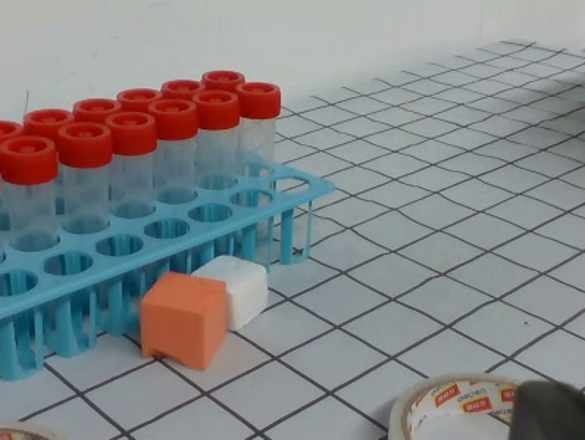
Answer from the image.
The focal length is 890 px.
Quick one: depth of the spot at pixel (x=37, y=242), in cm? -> 48.0 centimetres.
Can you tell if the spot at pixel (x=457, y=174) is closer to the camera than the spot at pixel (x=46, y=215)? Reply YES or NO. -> NO.
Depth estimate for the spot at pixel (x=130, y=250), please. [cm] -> 49.9 centimetres.
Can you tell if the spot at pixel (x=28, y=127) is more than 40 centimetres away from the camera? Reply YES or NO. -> YES.
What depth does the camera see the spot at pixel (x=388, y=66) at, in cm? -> 102.1 centimetres.
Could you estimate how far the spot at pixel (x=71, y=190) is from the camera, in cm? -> 48.7 centimetres.
